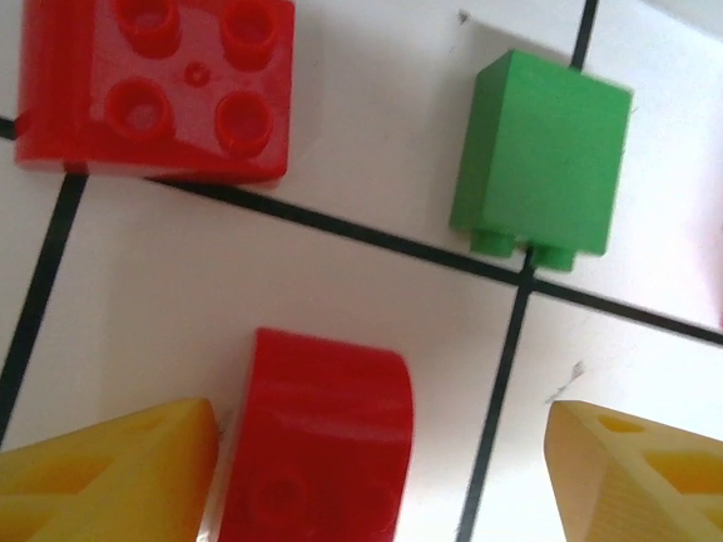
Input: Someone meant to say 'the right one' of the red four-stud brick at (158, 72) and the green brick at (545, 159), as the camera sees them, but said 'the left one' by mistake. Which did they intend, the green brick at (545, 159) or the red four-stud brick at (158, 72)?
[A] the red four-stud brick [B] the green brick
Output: B
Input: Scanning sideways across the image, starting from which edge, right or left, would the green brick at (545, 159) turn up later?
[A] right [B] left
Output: B
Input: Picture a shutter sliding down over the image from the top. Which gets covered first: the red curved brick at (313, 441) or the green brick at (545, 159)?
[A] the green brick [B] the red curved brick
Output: A
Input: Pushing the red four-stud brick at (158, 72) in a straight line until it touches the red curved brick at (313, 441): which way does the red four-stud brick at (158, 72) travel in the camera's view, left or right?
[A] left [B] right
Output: B
